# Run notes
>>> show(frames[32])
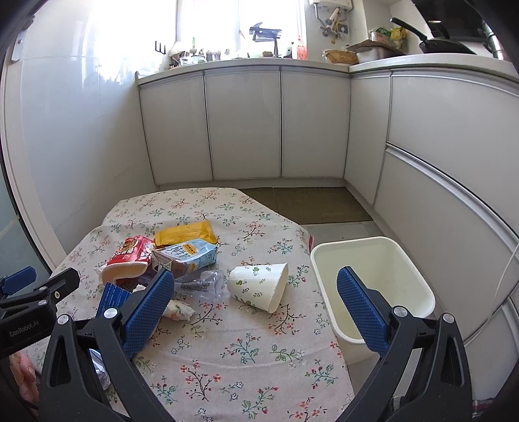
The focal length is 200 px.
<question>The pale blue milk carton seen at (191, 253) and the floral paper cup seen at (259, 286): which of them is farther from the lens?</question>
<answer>the pale blue milk carton</answer>
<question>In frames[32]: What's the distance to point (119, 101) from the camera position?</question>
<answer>70.3 centimetres</answer>
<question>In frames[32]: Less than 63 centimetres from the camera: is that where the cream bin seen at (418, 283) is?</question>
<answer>yes</answer>
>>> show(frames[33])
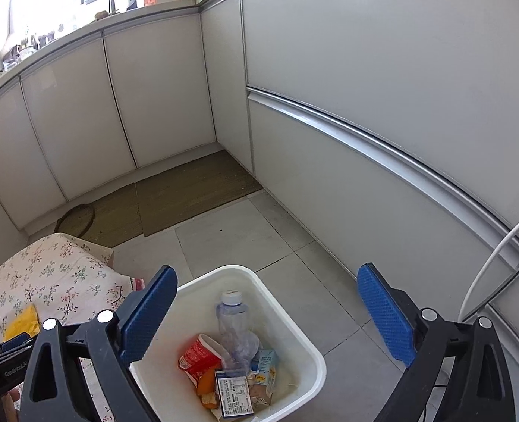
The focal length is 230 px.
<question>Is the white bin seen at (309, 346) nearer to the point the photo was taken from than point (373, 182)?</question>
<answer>yes</answer>
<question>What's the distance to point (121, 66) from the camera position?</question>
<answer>63.4 centimetres</answer>
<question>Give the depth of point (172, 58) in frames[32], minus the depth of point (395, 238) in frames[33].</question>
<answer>79.9 centimetres</answer>
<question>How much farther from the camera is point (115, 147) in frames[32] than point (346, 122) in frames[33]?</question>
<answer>39.9 centimetres</answer>
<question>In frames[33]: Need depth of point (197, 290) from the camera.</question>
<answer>31.9 centimetres</answer>
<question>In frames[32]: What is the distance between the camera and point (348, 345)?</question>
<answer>22.0 centimetres</answer>
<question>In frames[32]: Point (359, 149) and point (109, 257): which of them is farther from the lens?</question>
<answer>point (359, 149)</answer>
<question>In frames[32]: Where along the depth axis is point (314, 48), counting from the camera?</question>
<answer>112.3 centimetres</answer>
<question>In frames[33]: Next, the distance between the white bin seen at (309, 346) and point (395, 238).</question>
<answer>22.8 centimetres</answer>
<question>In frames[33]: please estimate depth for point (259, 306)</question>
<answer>34.0 centimetres</answer>
